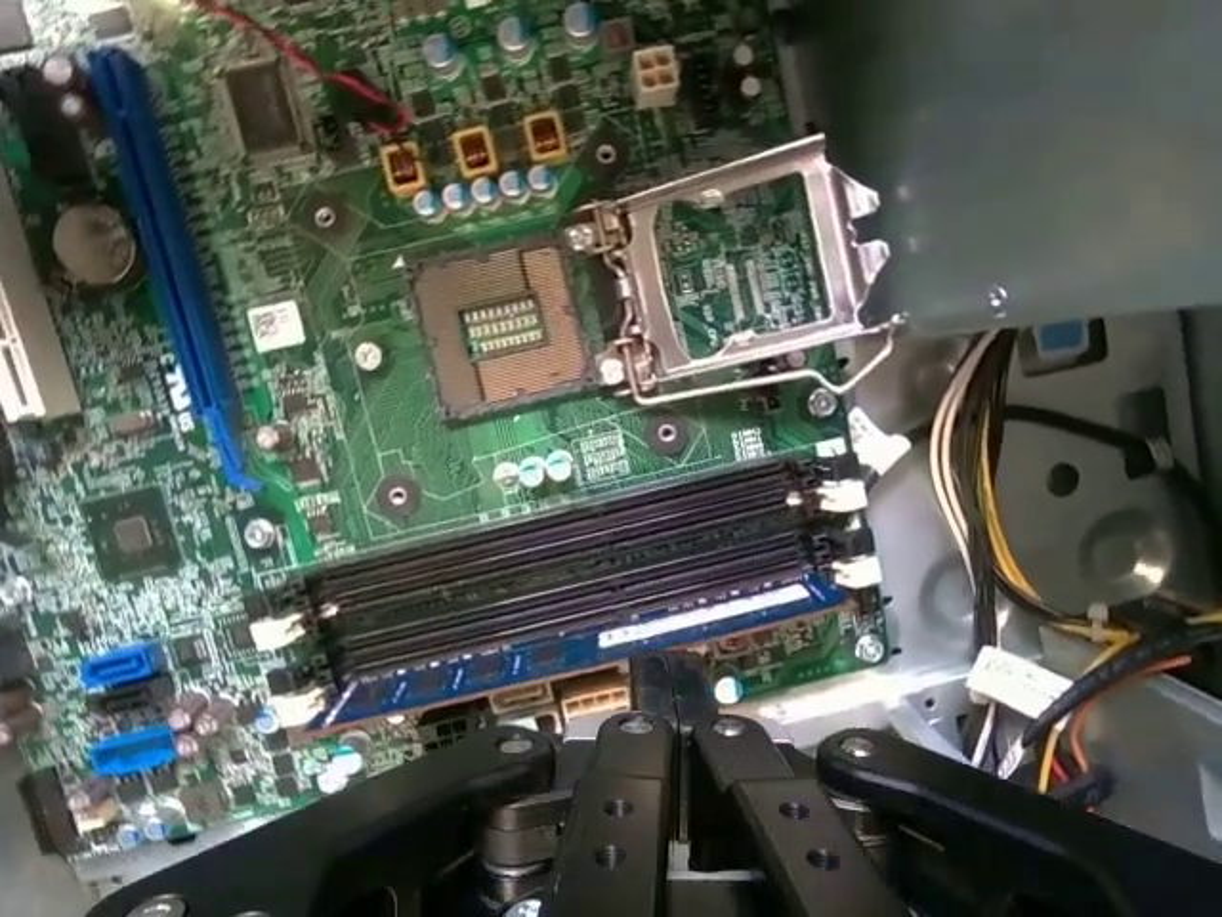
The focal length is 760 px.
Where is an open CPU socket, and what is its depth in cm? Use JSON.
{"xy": [503, 323], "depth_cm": 19.9}
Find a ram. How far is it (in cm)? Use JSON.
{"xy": [552, 654], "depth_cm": 18.8}
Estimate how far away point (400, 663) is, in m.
0.202
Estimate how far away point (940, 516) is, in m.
0.222
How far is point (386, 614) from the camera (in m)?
0.202
